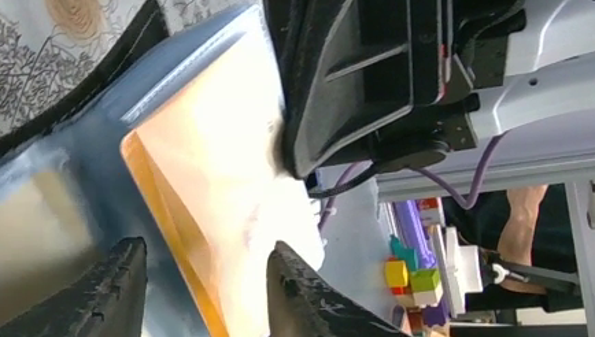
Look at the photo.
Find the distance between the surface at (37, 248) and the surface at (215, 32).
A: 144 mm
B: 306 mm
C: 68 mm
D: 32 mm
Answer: C: 68 mm
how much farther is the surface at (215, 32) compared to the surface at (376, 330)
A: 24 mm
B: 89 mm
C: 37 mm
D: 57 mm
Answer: D: 57 mm
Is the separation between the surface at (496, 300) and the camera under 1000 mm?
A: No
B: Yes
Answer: A: No
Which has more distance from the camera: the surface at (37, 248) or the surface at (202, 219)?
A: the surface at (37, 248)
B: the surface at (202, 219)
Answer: B: the surface at (202, 219)
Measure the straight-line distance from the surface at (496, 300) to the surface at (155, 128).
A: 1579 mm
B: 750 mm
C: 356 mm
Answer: A: 1579 mm
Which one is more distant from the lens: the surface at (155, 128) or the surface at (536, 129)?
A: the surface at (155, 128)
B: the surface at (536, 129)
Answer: B: the surface at (536, 129)
